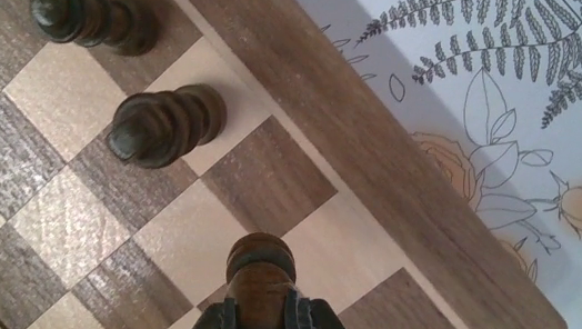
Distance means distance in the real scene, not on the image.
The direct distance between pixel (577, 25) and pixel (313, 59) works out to 9cm.
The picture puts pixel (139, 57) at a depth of 14cm.
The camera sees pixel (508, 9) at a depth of 16cm.
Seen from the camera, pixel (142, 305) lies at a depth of 15cm.
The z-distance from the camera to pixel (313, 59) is 14cm.
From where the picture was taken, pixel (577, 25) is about 16cm away.
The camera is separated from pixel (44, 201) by 15cm.
